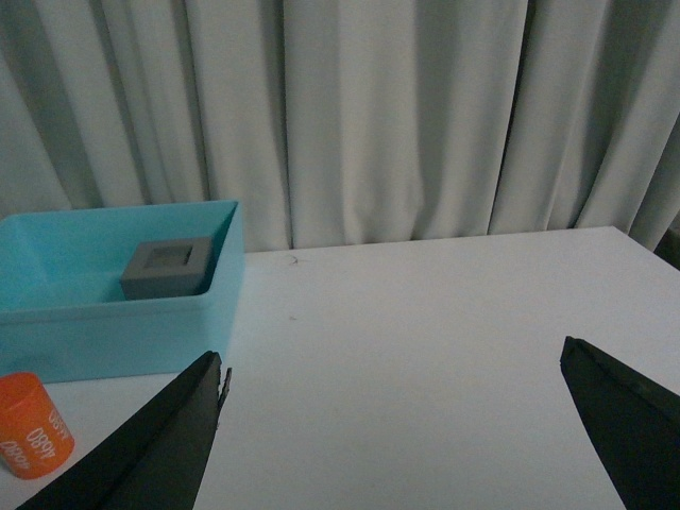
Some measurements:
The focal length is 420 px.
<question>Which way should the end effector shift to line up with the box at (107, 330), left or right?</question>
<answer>Left.</answer>
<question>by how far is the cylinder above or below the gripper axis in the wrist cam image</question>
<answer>Down: 21.5 cm.</answer>
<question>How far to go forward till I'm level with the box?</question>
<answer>Approximately 24.8 cm.</answer>
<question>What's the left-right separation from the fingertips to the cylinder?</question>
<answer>Left: 25.7 cm.</answer>
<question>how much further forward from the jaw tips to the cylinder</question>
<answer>Approximately 14.8 cm.</answer>
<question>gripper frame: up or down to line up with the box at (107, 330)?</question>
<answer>Down.</answer>
